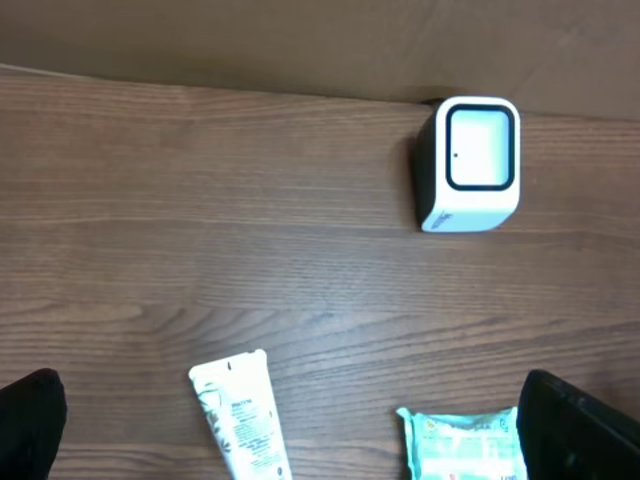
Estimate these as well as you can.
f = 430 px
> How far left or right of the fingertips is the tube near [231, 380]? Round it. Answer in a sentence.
To line the gripper up with the tube near [231, 380], it needs to move 5 centimetres left.
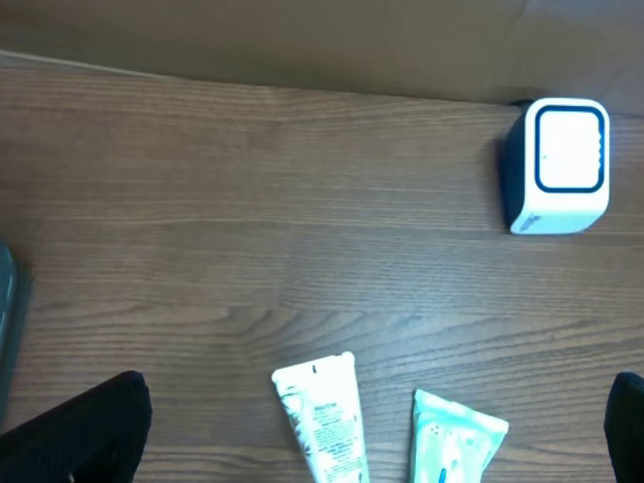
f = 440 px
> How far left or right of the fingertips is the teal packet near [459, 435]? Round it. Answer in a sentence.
To line the gripper up with the teal packet near [459, 435], it needs to move 8 centimetres right.
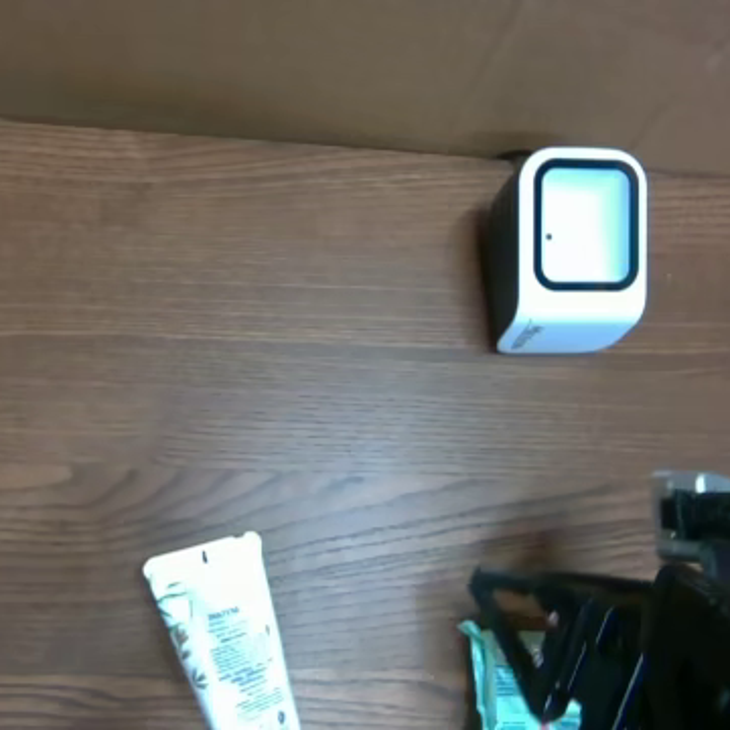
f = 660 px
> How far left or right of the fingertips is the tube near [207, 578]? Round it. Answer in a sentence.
To line the gripper up with the tube near [207, 578], it needs to move 5 centimetres left.
